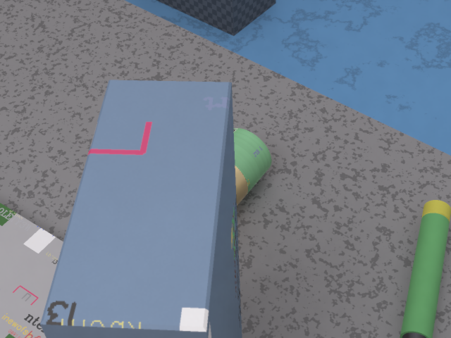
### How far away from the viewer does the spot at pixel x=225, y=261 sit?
215 mm

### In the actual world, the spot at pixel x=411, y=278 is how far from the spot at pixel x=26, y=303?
198 mm

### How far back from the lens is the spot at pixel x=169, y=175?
192 mm

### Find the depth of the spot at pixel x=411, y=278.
364 mm

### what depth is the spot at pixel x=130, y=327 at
162 mm

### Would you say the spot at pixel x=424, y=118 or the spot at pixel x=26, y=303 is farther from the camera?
the spot at pixel x=424, y=118

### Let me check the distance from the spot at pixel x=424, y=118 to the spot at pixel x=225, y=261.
1333 mm

